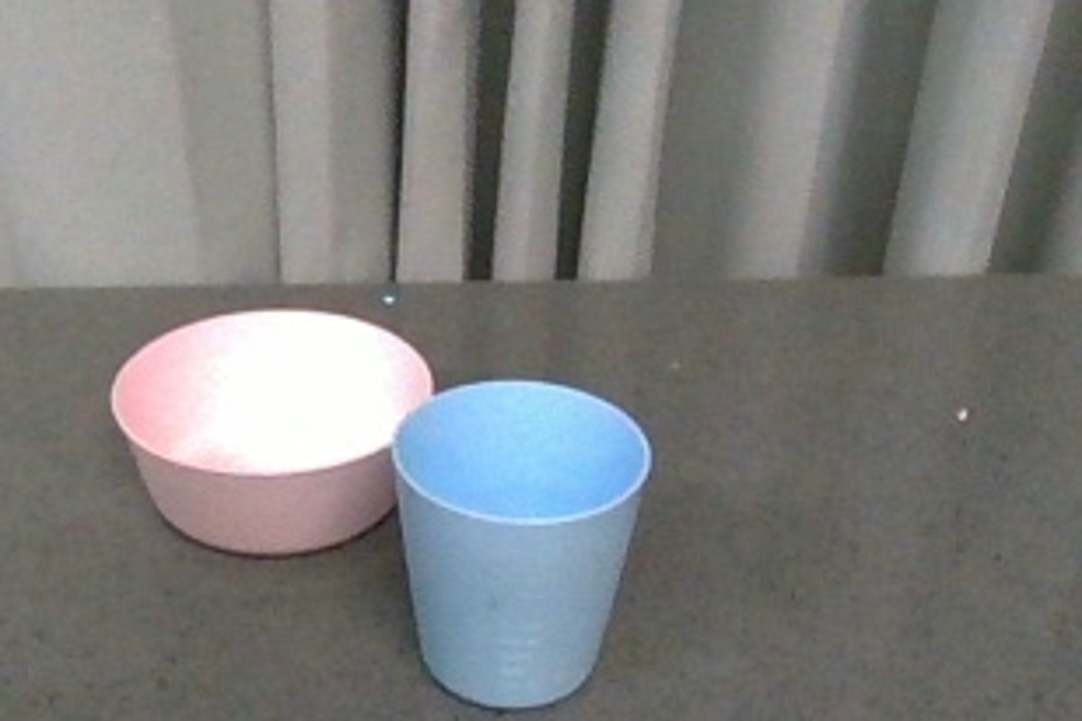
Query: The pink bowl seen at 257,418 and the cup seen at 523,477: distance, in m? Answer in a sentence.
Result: Taking depth into account, the pink bowl seen at 257,418 and the cup seen at 523,477 are 0.155 m apart.
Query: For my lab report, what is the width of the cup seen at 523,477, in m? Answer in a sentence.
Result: To grasp the cup seen at 523,477, the gripper must open about 0.066 m.
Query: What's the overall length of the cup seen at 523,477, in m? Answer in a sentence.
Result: The longest measurement of the cup seen at 523,477 is around 0.103 m.
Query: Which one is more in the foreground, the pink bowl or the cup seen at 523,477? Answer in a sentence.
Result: Of the pink bowl and the cup seen at 523,477, nearest the camera position is the cup.
